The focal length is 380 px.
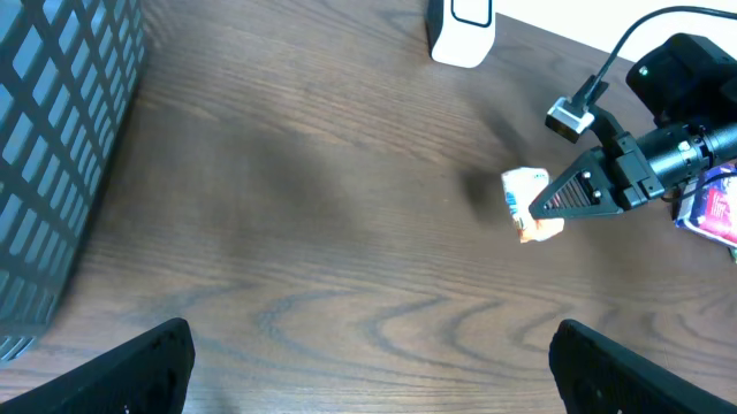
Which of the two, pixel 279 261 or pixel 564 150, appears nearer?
pixel 279 261

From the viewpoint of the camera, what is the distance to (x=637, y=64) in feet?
1.245

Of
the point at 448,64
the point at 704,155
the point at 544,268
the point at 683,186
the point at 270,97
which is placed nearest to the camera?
the point at 704,155

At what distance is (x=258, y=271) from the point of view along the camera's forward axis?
15.02 inches

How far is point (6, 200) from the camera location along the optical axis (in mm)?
197

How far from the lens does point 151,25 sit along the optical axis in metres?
0.433

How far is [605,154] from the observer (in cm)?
35.2

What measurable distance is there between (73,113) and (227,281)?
0.625 feet

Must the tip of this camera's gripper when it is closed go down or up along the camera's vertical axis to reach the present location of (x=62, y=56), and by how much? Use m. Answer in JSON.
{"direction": "up", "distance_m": 0.122}

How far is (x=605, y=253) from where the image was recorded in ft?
1.866

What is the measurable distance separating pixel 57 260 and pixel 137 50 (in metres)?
0.204

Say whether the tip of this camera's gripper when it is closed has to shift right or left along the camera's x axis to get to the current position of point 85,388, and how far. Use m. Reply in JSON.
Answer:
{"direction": "left", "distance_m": 0.047}

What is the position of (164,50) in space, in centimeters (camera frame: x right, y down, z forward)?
(-23.9, -18.2, 42.8)

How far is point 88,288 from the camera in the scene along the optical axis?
326mm

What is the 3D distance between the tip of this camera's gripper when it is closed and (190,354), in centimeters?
4.7

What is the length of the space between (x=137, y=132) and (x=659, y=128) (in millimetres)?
528

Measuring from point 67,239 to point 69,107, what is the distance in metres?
0.115

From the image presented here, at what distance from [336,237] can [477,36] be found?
358 millimetres

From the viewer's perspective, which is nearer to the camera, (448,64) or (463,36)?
(463,36)

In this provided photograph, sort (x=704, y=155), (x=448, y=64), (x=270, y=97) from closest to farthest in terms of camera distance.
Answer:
(x=704, y=155)
(x=270, y=97)
(x=448, y=64)

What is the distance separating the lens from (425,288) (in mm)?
442

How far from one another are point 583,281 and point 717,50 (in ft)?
1.035

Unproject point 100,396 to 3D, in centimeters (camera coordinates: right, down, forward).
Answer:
(-4.8, 3.3, 6.5)

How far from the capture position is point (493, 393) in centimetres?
42.6

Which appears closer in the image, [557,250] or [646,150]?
[646,150]

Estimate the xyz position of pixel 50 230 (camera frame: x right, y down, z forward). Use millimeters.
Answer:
(-224, 16, 258)

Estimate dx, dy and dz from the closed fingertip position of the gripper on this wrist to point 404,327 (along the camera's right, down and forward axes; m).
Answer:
(0.039, 0.100, 0.321)
